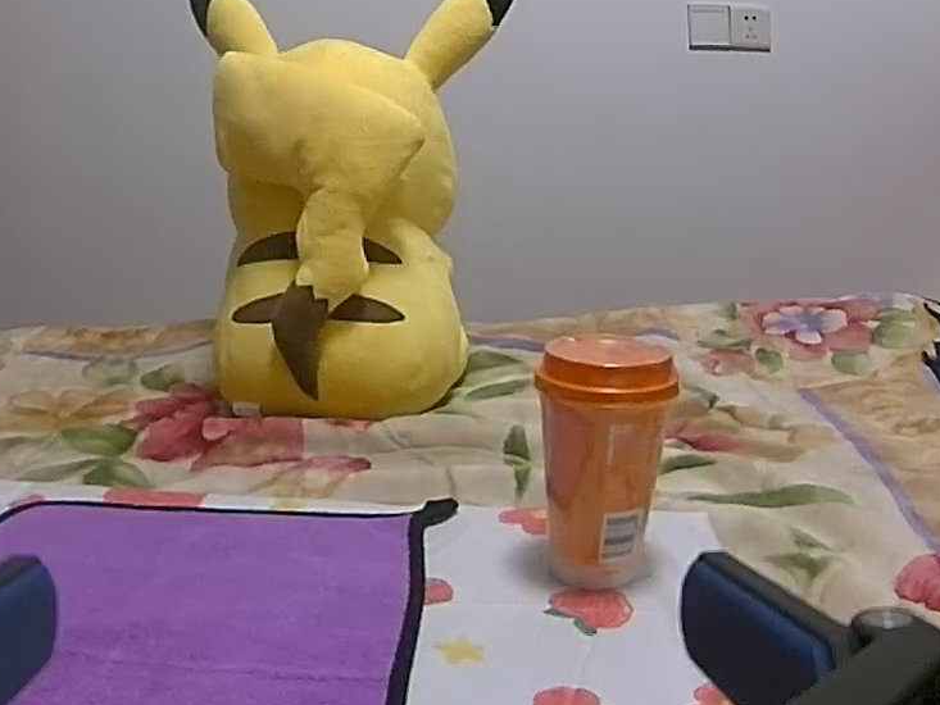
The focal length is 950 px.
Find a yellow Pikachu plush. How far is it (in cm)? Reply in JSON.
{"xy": [337, 155], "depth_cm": 80.3}
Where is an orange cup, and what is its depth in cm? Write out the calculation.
Location: (608, 392)
Endpoints: (544, 461), (658, 461)
Size in pixels = 658 − 544 = 114 px
Physical size ≈ 6.4 cm
Depth = focal length × physical size ÷ size in pixels = 950 × 6.4 ÷ 114 = 53.3 cm
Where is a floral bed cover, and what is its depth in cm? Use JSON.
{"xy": [821, 445], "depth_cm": 75.3}
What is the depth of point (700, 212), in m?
1.79
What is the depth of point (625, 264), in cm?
183.8
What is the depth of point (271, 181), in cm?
84.3
